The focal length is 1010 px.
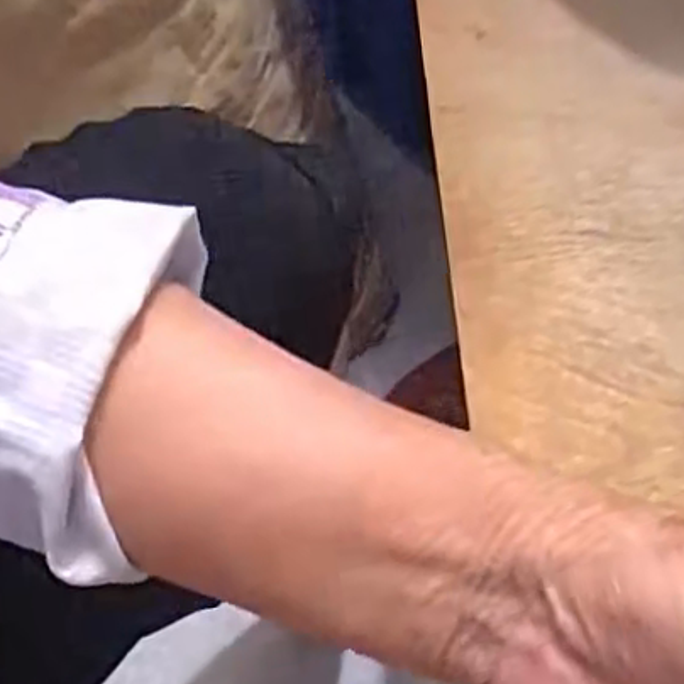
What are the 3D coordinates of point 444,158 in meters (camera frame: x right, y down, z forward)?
(0.044, -0.077, 0.424)

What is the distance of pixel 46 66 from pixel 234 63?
0.119m

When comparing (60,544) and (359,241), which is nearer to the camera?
(60,544)

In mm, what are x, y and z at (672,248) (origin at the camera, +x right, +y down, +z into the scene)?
(133, -38, 396)

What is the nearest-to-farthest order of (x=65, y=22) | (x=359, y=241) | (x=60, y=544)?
(x=60, y=544) → (x=359, y=241) → (x=65, y=22)

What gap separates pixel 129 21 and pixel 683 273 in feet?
1.015

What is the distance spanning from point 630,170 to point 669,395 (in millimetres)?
102

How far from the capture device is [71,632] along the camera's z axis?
429mm

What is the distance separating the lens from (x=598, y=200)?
41.1 centimetres

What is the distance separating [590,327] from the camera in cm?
38.6

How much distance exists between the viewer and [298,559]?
0.239 meters

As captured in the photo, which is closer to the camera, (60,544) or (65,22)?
(60,544)

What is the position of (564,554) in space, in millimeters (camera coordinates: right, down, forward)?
(49, 47, 216)

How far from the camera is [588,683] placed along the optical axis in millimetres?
213

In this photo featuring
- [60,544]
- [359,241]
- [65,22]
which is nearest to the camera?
[60,544]

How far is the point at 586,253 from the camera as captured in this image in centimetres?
40.2

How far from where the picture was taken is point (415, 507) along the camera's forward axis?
0.757 ft

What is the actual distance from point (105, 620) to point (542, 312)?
0.726 feet

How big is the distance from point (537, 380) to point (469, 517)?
15.8cm

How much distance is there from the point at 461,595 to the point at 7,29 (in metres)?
0.391

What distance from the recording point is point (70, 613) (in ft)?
1.400

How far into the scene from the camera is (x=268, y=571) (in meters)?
0.243
